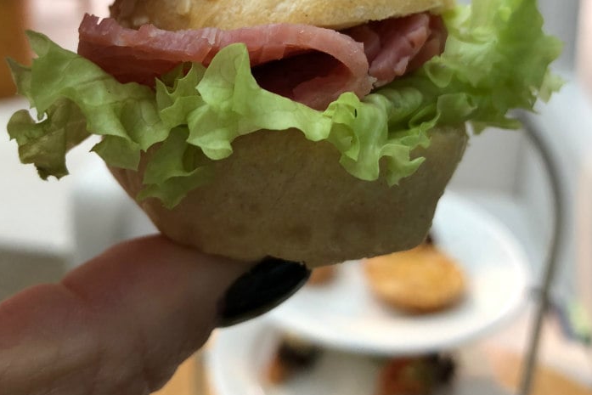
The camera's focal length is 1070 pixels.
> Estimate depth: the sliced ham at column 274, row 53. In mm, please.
156mm
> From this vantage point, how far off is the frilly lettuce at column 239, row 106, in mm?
148mm
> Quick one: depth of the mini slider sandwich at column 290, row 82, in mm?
165mm
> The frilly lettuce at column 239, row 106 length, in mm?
80mm
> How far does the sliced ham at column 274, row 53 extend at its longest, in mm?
54mm
